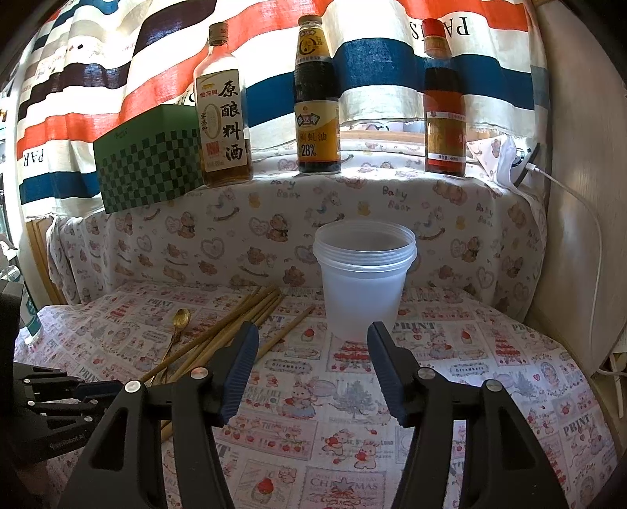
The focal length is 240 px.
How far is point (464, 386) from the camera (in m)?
0.067
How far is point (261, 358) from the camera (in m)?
0.219
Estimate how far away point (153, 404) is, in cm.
5.9
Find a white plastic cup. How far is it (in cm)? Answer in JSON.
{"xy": [364, 259], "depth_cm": 18.2}
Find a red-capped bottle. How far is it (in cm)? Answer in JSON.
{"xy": [443, 100], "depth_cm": 23.2}
